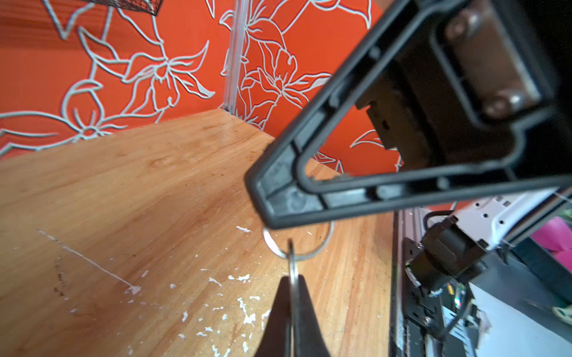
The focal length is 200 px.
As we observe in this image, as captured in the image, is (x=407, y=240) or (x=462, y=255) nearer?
(x=462, y=255)

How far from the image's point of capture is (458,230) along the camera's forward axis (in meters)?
0.334

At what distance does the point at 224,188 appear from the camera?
0.462m

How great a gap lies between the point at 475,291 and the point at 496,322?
0.054 metres

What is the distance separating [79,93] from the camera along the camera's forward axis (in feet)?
1.419

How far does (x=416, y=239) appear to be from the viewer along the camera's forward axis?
52.0 centimetres

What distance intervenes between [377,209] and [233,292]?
31.3cm

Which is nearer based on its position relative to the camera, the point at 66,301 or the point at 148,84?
the point at 66,301

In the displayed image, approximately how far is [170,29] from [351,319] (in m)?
0.741

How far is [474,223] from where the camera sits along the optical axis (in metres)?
0.319

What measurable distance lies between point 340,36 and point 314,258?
57.6 cm

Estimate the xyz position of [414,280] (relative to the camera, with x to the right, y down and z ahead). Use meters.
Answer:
(0.246, 0.202, 0.399)

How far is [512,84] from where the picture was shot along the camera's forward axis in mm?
50

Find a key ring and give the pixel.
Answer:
(270,246)

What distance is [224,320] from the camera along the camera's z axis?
271 mm

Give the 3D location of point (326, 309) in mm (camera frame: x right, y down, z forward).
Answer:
(58, 207, 320)

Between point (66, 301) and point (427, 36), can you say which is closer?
point (427, 36)

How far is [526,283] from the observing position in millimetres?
509
